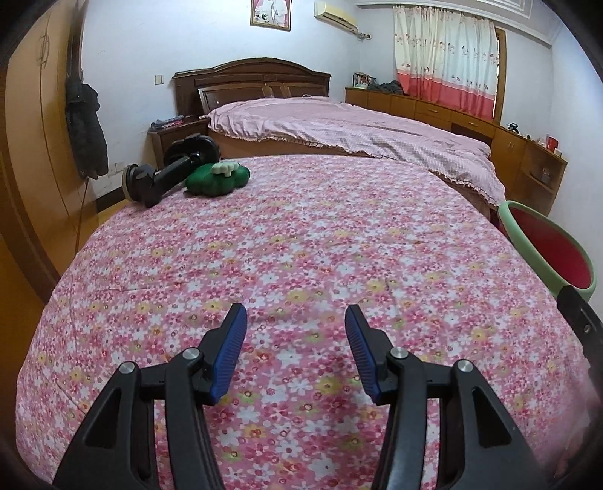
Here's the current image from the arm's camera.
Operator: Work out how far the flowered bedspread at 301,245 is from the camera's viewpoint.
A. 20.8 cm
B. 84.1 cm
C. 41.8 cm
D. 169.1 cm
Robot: A.
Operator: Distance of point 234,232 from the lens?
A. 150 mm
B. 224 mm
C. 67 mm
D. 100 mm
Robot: B.
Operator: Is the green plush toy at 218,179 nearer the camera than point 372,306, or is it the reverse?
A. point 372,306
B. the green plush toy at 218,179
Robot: A.
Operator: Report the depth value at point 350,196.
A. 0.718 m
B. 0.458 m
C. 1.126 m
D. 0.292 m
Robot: D.
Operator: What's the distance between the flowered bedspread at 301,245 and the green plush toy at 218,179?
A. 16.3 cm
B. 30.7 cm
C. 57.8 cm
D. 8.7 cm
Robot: A.
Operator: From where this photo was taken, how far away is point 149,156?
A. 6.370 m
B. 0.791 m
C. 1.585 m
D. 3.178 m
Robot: C.
